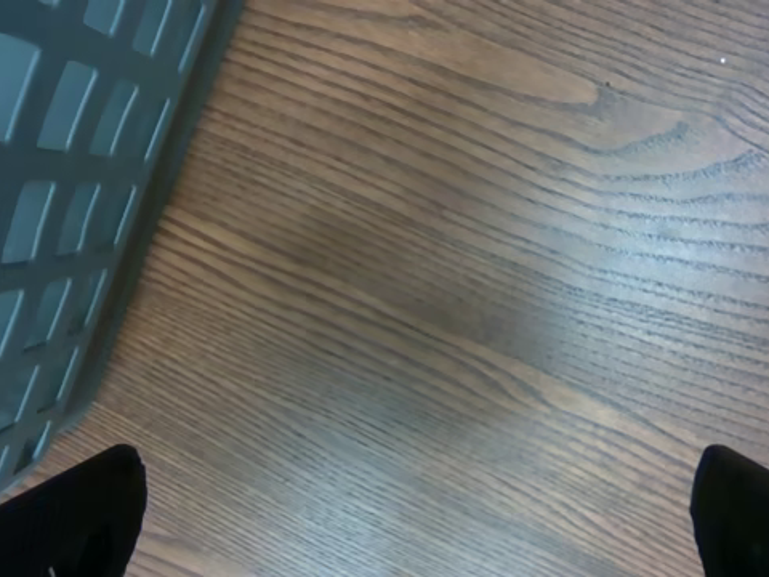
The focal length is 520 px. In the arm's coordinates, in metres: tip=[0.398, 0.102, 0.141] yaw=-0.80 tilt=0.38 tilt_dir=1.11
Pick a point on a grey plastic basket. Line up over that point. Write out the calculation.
Grey plastic basket: pixel (50, 90)
Where the gripper would land: (450, 332)
Gap right in the image ≈ -0.107 m
Gap up in the image ≈ 0.082 m
Image right, in the arm's axes = (cos(yaw), sin(yaw)) = (cos(-0.80), sin(-0.80)) = (0.697, -0.717)
Image up, in the arm's axes = (-sin(yaw), cos(yaw)) = (0.717, 0.697)
Move = gap right × image right + gap up × image up = -0.107 × (0.697, -0.717) + 0.082 × (0.717, 0.697) = (-0.016, 0.134) m
Goal = tip + move = (0.398, 0.102) + (-0.016, 0.134) = (0.382, 0.236) m
Length of the move = √((-0.016)² + 0.134²) = 0.135 m
Lined up before moving (within 0.02 m)? 0.135 ≥ 0.02, so no
